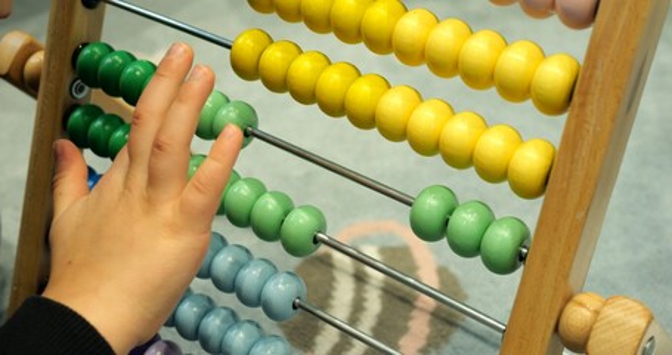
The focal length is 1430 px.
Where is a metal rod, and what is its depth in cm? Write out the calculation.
Position in the image: (411, 283)
Edges: (316, 234), (504, 329)
Span in pixels = √((504 − 316)² + (329 − 234)²) = 211 px
Actual span ≈ 8.2 cm
Distance = focal length × actual span ÷ span in pixels = 1430 × 8.2 ÷ 211 = 55.6 cm
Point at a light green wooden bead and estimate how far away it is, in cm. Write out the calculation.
Position in the image: (504, 244)
Edges: (492, 271), (516, 218)
Span in pixels = √((516 − 492)² + (271 − 218)²) = 58 px
Actual span ≈ 2.1 cm
Distance = focal length × actual span ÷ span in pixels = 1430 × 2.1 ÷ 58 = 51.8 cm
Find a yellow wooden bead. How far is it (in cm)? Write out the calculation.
Position in the image: (517, 70)
Edges: (507, 99), (528, 42)
Span in pixels = √((528 − 507)² + (99 − 42)²) = 61 px
Actual span ≈ 2.2 cm
Distance = focal length × actual span ÷ span in pixels = 1430 × 2.2 ÷ 61 = 51.6 cm
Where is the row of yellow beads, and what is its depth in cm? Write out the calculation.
Position in the image: (393, 113)
Edges: (234, 45), (547, 175)
Span in pixels = √((547 − 234)² + (175 − 45)²) = 339 px
Actual span ≈ 12.8 cm
Distance = focal length × actual span ÷ span in pixels = 1430 × 12.8 ÷ 339 = 54.0 cm
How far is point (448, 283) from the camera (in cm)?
76.6
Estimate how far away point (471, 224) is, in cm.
52.6
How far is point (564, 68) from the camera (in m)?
0.489
